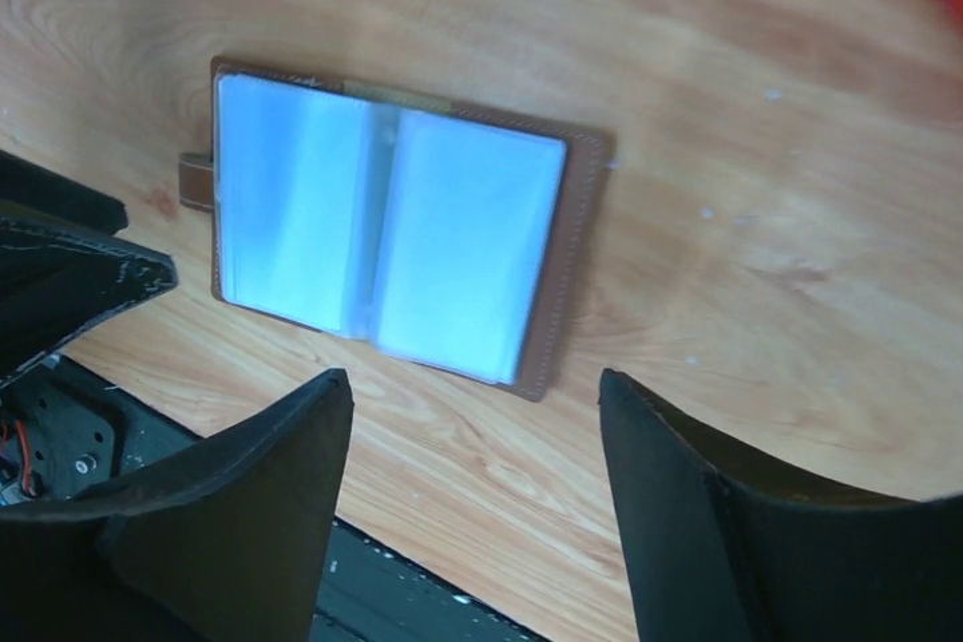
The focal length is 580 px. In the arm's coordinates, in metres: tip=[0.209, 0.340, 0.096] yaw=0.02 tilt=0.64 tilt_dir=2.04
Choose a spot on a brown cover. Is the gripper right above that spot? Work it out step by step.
Brown cover: pixel (589, 143)
Going straight down, the gripper lands at: (519, 311)
Error right in the image ≈ 0.021 m
Error up in the image ≈ 0.060 m
Image right, in the arm's axes = (cos(yaw), sin(yaw)) = (cos(0.02), sin(0.02)) = (1.000, 0.020)
Image up, in the arm's axes = (-sin(yaw), cos(yaw)) = (-0.020, 1.000)
Move = error right × image right + error up × image up = 0.021 × (1.000, 0.020) + 0.060 × (-0.020, 1.000) = (0.020, 0.060) m
New position = tip + move = (0.209, 0.340) + (0.020, 0.060) = (0.229, 0.400) m
Distance to move = √(0.020² + 0.060²) = 0.063 m
Lined up (within 0.02 m)? 0.063 ≥ 0.02, so no
